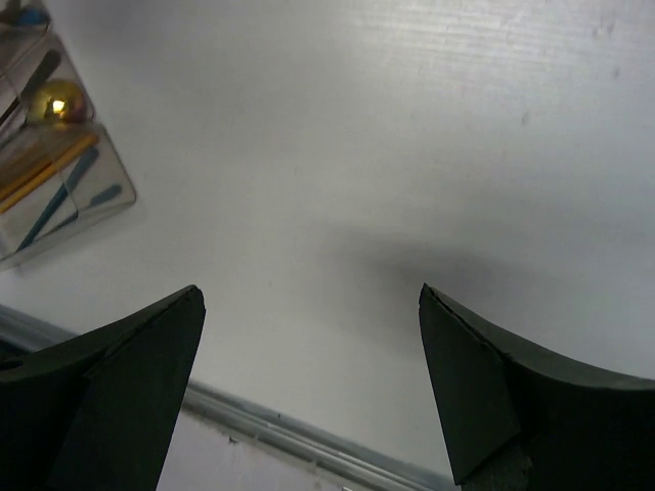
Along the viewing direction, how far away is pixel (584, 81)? 215 millimeters
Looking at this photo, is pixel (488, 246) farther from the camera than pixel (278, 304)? no
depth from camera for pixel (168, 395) 118 millimeters
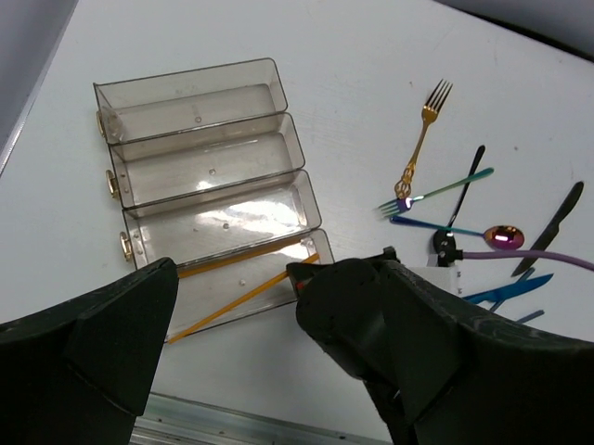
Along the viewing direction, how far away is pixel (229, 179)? 507 millimeters
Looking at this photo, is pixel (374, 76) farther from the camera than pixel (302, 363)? yes
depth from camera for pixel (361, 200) 536 millimeters
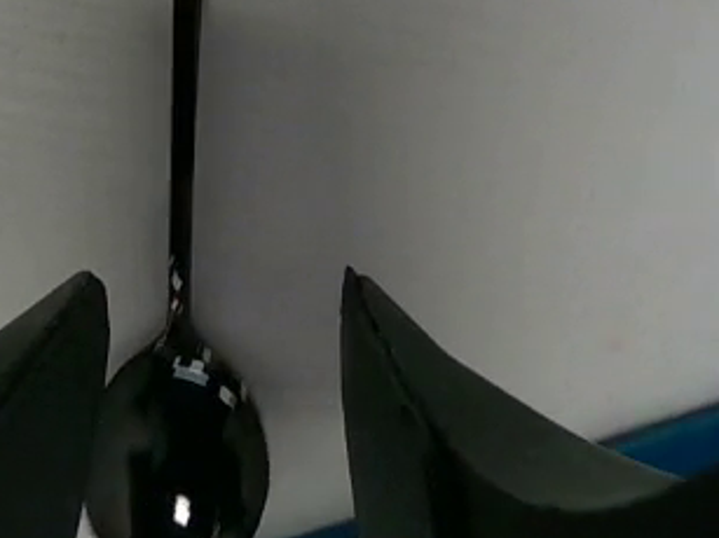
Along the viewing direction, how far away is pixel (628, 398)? 200 millimeters
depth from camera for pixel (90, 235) 169 millimeters
